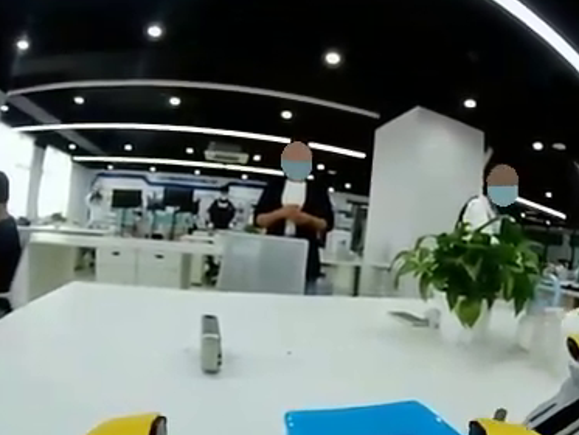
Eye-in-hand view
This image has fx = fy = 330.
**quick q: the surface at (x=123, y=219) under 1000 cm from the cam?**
Yes

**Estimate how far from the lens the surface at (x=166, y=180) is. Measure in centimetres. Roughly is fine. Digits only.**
531

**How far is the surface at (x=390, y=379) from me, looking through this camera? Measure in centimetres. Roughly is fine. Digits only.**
50

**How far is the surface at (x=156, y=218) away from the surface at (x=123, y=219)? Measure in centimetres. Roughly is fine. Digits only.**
61

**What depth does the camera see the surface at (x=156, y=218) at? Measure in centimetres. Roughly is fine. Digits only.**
518

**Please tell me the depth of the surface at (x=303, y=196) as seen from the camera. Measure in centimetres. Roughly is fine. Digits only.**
199

